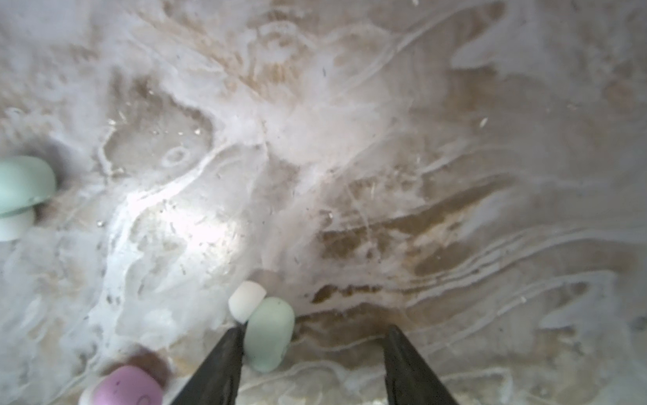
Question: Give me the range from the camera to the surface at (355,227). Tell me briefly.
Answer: 0.090 meters, roughly.

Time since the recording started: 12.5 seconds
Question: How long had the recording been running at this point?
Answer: The recording had been running for 12.5 seconds.

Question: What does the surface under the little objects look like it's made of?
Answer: Marble or a marble-look material

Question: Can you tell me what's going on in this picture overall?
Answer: A few small, smooth, rounded objects in pale green, white and pinkish purple rest on a shiny veined surface. Two dark, ridged gripper fingertips reach in from the bottom edge, and a bright patch of light reflects off the surface on the left.

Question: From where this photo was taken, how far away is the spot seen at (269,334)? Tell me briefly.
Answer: About 0.090 meters from the camera.

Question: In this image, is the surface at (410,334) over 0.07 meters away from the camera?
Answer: yep

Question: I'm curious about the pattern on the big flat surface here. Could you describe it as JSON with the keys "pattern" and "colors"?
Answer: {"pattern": "swirling veins", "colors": ["white", "grey", "brown"]}

